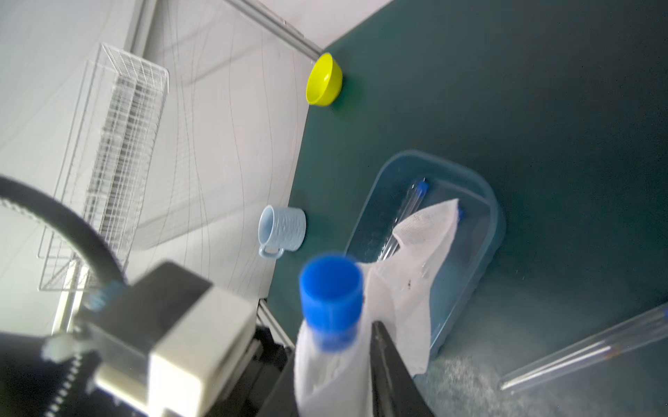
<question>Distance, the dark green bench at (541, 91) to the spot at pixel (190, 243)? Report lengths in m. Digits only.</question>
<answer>0.711</answer>
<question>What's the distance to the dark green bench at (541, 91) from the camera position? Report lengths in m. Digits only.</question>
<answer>0.256</answer>
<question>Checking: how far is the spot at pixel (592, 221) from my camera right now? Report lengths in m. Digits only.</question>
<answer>0.207</answer>
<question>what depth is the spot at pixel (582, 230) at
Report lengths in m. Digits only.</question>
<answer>0.210</answer>
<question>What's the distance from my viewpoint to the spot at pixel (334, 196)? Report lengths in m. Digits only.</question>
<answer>0.511</answer>
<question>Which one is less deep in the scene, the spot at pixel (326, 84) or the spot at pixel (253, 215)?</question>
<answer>spot at pixel (326, 84)</answer>
